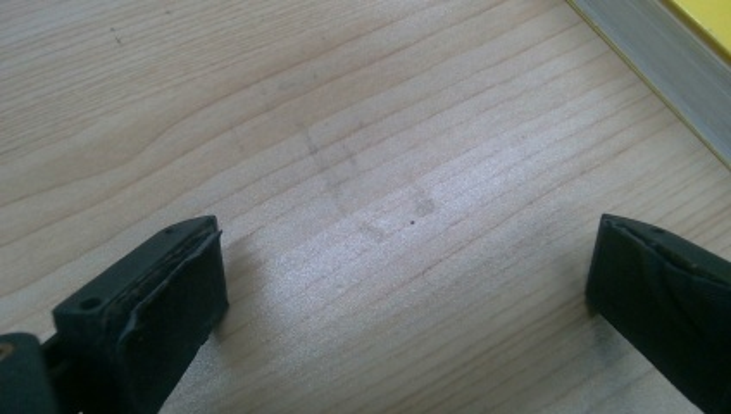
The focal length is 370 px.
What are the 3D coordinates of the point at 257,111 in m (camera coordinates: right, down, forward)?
(-0.033, -0.029, 0.115)

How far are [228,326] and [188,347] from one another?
2.3 cm

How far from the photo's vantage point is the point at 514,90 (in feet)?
0.38

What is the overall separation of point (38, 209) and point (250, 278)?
0.07 metres

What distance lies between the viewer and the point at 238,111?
115 mm

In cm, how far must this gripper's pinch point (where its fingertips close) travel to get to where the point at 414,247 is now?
1.2

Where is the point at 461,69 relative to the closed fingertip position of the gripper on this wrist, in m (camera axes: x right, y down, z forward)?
(0.020, -0.050, 0.007)

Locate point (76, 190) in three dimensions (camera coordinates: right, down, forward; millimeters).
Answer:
(-83, -4, 107)

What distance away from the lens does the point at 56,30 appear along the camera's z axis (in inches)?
4.93

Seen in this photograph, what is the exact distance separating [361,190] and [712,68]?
0.330 feet

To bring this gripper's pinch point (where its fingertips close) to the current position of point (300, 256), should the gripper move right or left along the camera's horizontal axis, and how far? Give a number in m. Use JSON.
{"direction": "left", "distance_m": 0.028}

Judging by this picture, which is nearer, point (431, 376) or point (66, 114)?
point (431, 376)

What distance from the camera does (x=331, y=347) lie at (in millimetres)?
94

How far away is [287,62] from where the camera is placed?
4.74 inches

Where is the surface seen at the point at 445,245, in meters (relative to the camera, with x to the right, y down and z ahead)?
(0.022, 0.011, 0.101)

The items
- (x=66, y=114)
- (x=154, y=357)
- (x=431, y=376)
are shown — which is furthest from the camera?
(x=66, y=114)

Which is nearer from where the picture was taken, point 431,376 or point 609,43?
point 431,376

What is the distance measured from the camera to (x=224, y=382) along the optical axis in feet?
0.30

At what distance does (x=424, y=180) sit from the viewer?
10.7 centimetres

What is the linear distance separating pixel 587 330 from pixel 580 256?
0.063ft

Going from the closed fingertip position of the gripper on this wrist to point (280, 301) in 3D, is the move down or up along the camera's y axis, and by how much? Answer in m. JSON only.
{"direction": "down", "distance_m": 0.018}

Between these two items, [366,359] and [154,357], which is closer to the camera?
[154,357]

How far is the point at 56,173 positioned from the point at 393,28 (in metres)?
0.11

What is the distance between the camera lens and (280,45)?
0.12 meters

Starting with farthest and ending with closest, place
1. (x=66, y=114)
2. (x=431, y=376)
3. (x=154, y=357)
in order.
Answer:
(x=66, y=114), (x=431, y=376), (x=154, y=357)

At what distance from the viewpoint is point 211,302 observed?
80 millimetres

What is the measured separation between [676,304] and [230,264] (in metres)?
0.10
